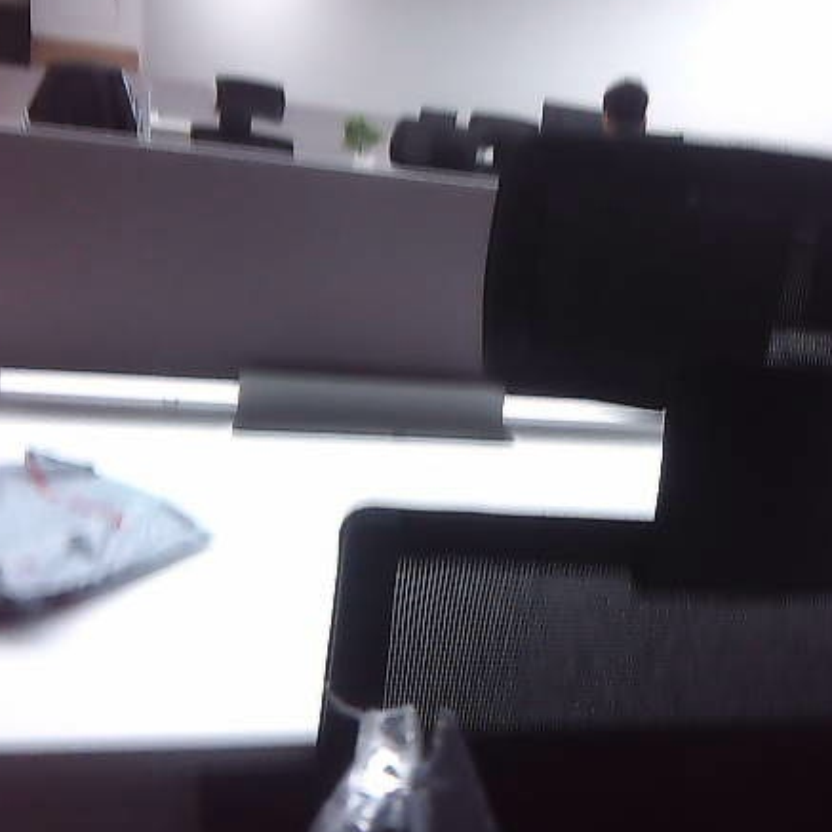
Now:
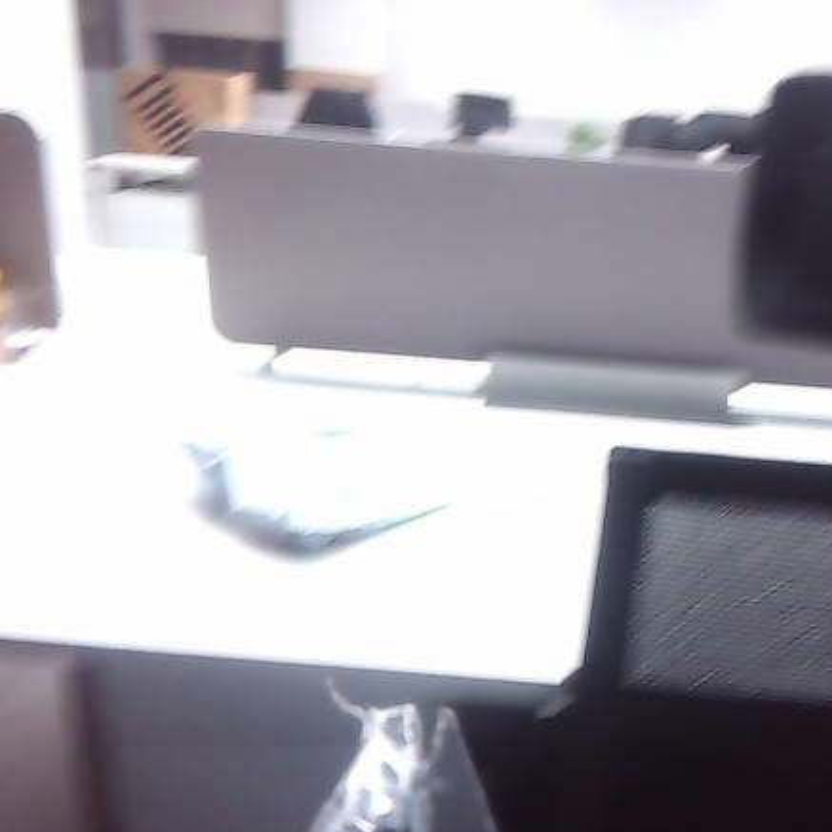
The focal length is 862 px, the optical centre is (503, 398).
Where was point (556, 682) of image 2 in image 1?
[312, 742]
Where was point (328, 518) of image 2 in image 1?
[51, 575]
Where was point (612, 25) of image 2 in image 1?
[385, 20]
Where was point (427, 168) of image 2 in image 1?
[171, 172]
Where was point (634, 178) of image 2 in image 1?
[395, 192]
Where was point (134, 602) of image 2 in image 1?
out of view
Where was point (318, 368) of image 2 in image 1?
[49, 389]
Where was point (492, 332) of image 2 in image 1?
[251, 348]
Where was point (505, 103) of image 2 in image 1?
[273, 90]
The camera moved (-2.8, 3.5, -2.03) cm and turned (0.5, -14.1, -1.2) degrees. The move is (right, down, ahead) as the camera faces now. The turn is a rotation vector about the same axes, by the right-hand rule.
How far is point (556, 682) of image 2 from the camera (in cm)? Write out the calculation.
Match in image 1: (312, 742)
Lens distortion: small
Without the rotation = (312, 742) rotated by (-0.5, 14.1, 1.2) degrees = (520, 740)
Disparity in y = 740 - 682 = 58 px
Pixels from centre = 740 - 398 = 342 px
Depth = (focal length × move down - pixels from centre × move ahead) / disparity = (862 × 3.5 - 342 × (-2.03)) / 58 = (3017 - (-694.26)) / 58 = 3711.26 / 58 = 64.0 cm
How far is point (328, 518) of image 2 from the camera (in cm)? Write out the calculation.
Match in image 1: (51, 575)
Lens distortion: small
Without the rotation = (51, 575) rotated by (-0.5, 14.1, 1.2) degrees = (291, 560)
Disparity in y = 560 - 518 = 42 px
Pixels from centre = 560 - 398 = 162 px
Depth = (focal length × move down - pixels from centre × move ahead) / disparity = (862 × 3.5 - 162 × (-2.03)) / 42 = (3017 - (-328.86)) / 42 = 3345.86 / 42 = 79.7 cm
